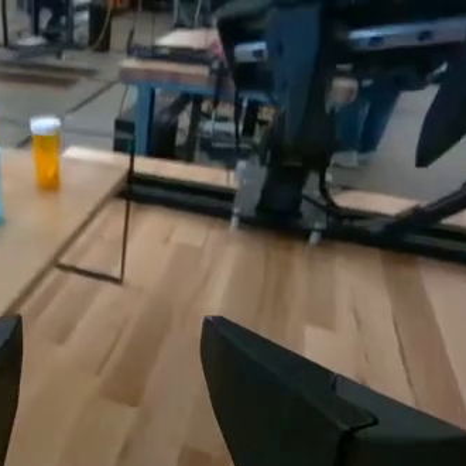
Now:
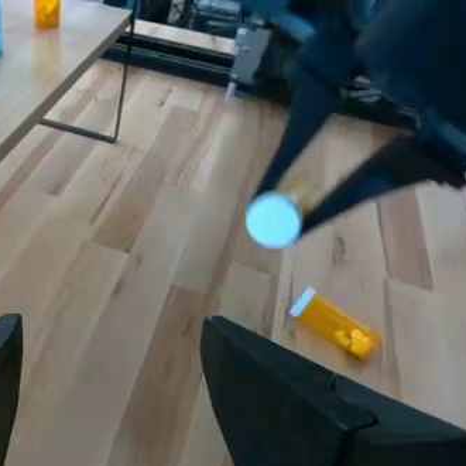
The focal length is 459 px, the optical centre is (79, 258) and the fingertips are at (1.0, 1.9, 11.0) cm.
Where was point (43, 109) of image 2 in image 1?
[42, 271]
